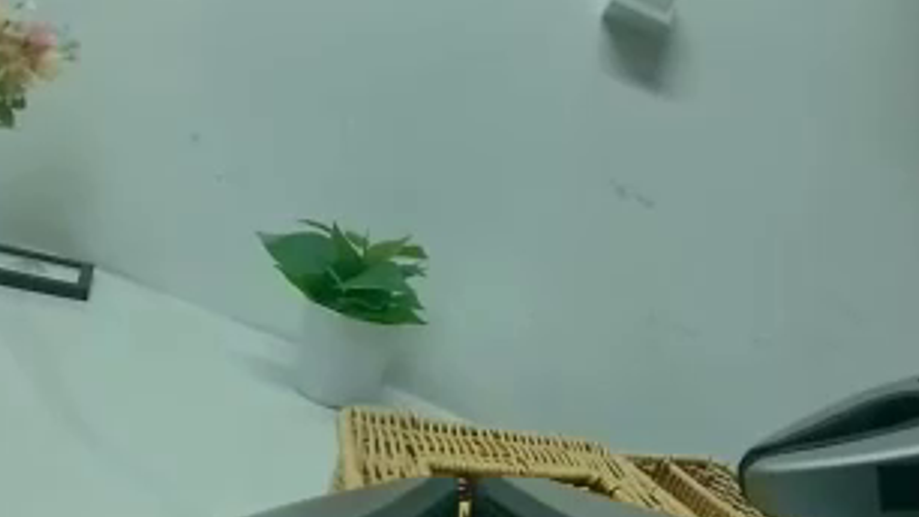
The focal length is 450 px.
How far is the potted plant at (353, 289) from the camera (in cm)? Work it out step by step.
Real span ~ 16.8 cm
Opposite edges: (338, 227), (379, 391)
Span in pixels = sqrt((379 - 338)**2 + (391 - 227)**2) = 169 px
Depth = focal length * real span / span in pixels = 450 * 16.8 / 169 = 44.7 cm
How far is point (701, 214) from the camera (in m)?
0.599
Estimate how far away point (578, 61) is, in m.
0.589
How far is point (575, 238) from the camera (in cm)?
58.7
